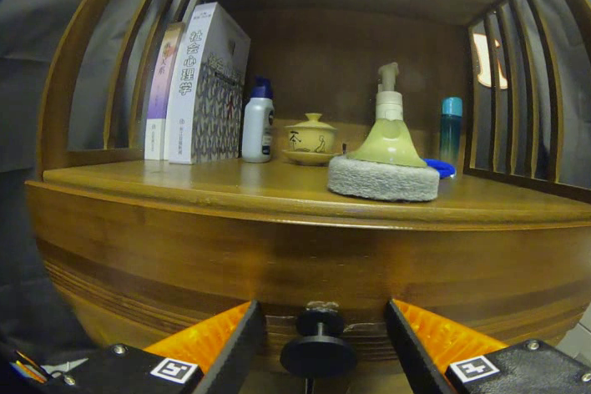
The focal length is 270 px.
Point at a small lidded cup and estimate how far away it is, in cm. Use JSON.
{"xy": [309, 138], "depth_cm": 35.9}
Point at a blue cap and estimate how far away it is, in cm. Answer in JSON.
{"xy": [262, 88], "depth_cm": 34.9}
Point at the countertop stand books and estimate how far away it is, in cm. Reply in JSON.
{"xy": [195, 87], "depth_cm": 27.2}
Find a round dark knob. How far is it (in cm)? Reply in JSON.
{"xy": [318, 346], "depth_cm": 10.5}
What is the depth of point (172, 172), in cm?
21.5
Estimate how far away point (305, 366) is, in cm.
10.5
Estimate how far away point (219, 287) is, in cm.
14.5
